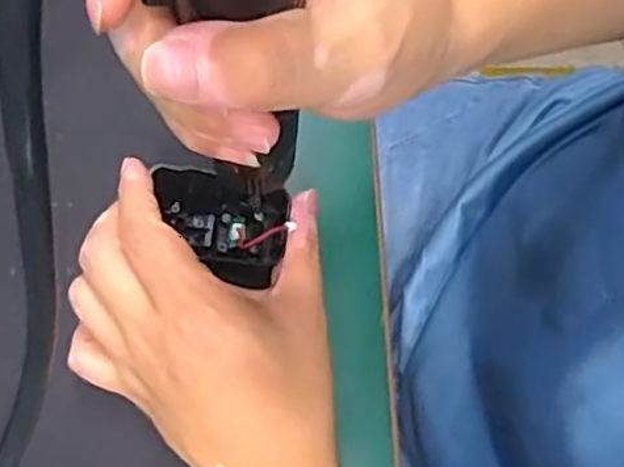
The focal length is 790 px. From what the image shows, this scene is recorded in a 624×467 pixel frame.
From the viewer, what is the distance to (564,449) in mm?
312

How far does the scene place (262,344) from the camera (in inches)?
13.11

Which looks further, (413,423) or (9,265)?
(413,423)

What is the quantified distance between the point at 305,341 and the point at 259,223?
6.8 cm

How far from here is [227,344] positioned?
0.33 meters

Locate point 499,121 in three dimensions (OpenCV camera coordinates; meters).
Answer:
(0.128, -0.078, 0.561)

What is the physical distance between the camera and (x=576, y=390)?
0.32 m

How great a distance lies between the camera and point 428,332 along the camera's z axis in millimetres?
483

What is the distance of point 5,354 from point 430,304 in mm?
266

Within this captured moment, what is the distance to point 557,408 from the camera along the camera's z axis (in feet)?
1.06

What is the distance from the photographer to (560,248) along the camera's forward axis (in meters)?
0.38

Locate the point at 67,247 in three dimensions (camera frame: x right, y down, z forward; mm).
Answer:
(-127, 7, 395)

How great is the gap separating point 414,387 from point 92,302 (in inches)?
8.19

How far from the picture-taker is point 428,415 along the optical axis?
1.471 ft

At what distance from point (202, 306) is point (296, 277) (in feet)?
0.17

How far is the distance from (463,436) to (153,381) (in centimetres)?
17.2

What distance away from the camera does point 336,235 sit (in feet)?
1.75

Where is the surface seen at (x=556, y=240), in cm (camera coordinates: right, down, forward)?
(11.3, 0.3, 38.7)

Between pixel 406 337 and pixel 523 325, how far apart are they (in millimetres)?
140
